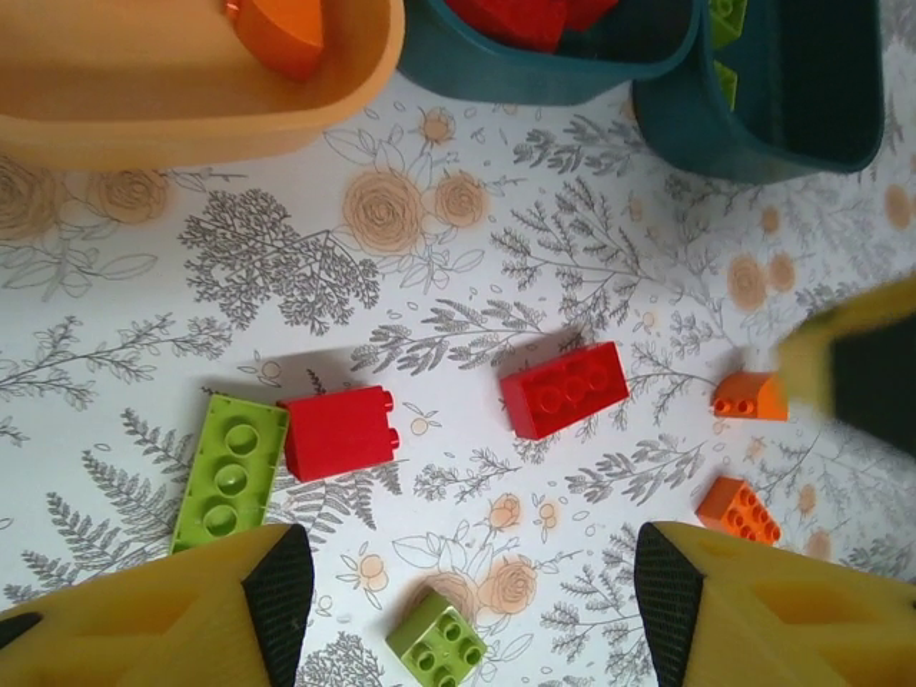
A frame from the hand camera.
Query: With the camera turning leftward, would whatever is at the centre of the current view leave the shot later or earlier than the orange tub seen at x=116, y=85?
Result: earlier
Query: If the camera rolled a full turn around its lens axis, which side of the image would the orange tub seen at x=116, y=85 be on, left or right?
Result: left
